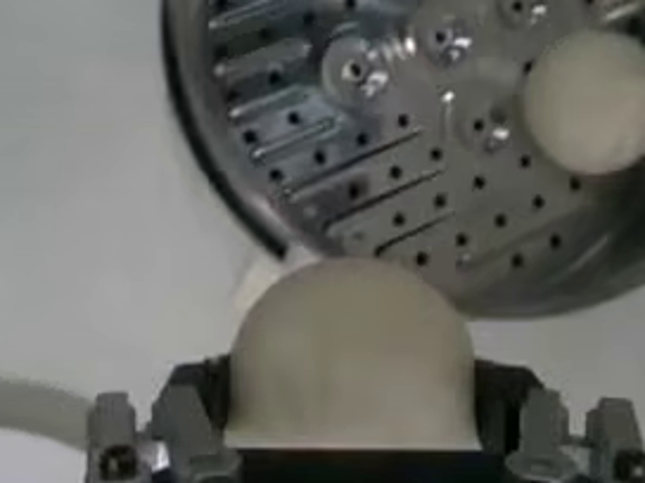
pixel (53, 301) minus pixel (539, 140) depth:
8.9 cm
depth excess of pixel (36, 207) over pixel (311, 112):
10.7 cm
distance between pixel (634, 13) and pixel (53, 301):
39.7 cm
range pixel (36, 207) to pixel (311, 112):
21.5 cm
depth to pixel (458, 112):
41.4 cm
